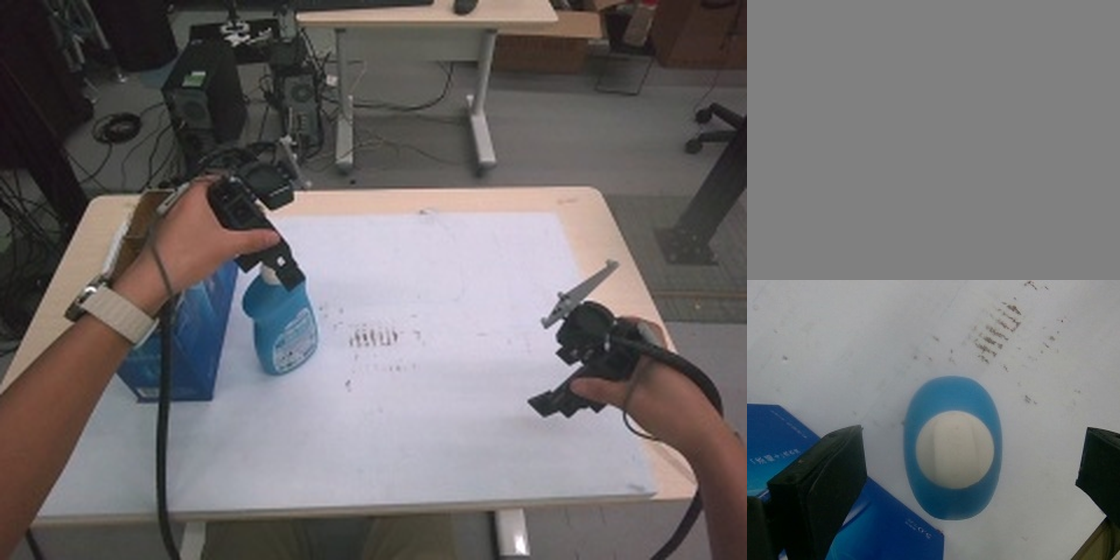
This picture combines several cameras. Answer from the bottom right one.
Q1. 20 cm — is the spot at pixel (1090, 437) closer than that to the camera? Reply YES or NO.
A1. YES

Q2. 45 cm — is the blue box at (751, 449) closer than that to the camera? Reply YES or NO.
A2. YES

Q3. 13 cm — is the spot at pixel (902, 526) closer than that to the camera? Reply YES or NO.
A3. NO

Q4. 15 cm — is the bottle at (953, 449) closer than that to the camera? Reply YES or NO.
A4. YES

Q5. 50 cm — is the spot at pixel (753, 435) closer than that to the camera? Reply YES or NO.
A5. YES

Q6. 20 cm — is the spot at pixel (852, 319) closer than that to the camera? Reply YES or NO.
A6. NO

